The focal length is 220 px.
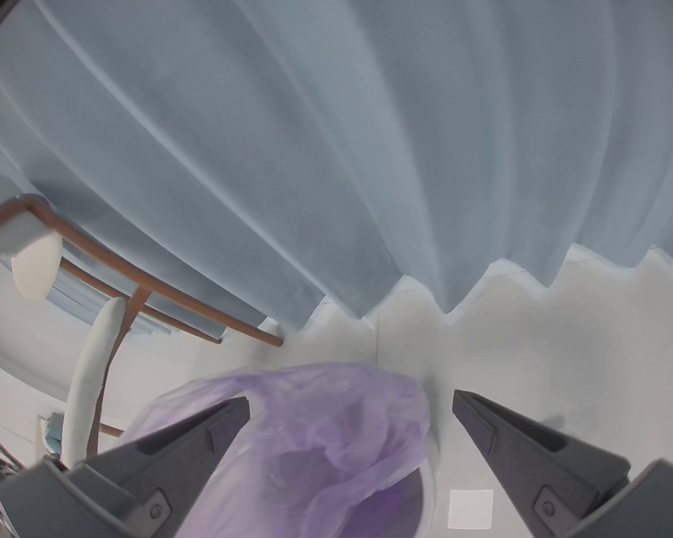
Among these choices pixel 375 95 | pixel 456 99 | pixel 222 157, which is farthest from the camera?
pixel 222 157

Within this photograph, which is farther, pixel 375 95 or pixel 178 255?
pixel 178 255

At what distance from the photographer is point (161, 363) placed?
0.982 m

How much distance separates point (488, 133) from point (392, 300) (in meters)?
0.392

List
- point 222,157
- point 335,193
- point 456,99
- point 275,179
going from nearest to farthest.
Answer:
point 456,99, point 222,157, point 275,179, point 335,193

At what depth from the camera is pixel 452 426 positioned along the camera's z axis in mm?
305

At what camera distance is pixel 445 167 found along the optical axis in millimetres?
211

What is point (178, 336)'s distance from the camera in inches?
39.49

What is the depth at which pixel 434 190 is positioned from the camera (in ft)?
0.713

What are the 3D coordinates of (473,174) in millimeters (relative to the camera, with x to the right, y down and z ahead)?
(165, -119, 235)

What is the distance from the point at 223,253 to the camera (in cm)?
38.7

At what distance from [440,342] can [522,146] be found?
1.194 feet

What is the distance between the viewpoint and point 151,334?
125.9 centimetres

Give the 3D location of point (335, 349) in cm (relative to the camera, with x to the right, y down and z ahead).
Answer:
(-0.4, 19.5, 51.9)

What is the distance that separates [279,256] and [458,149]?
36.5 centimetres

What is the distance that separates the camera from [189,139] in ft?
0.644

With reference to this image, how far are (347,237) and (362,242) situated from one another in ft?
0.120

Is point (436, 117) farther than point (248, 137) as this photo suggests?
No

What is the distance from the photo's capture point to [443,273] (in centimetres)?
30.9

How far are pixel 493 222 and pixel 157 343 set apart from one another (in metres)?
1.677

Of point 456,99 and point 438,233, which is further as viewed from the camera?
point 438,233

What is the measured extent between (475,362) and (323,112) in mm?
465

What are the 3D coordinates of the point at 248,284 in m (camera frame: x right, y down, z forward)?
(-0.180, 0.030, 0.441)
